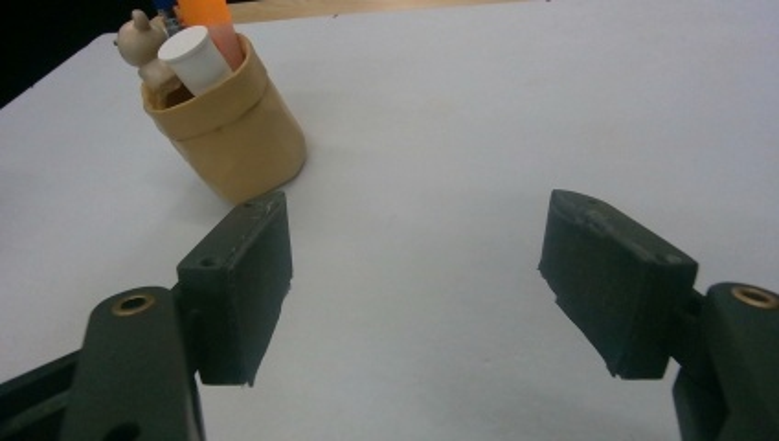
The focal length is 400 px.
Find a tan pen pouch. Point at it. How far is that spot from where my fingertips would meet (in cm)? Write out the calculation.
Where the fingertips would meet: pixel (420, 243), depth ≈ 11.2 cm
Tan pen pouch: pixel (230, 127), depth ≈ 21.2 cm
Forward = object depth - fingertip depth = 21.2 - 11.2 = 10.0 cm
Right of the fingertips ≈ -9.3 cm
Down from the fingertips ≈ -5.6 cm
Straight-line distance = sqrt(forward^2 + right^2 + down^2) = sqrt(10.0^2 + (-9.3)^2 + (-5.6)^2) = 14.8 cm
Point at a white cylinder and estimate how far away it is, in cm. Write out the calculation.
Pixel: (190, 54)
Edges: (176, 33), (208, 86)
Apparent span = sqrt((208 - 176)^2 + (86 - 33)^2) = 62 px
True span ≈ 3.0 cm
Depth = focal length * true span / apparent span = 400 * 3.0 / 62 = 19.4 cm
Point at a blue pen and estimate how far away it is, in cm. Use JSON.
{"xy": [173, 22], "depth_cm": 21.5}
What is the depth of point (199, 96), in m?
0.195
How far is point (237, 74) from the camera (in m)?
0.201
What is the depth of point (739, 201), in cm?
17.2
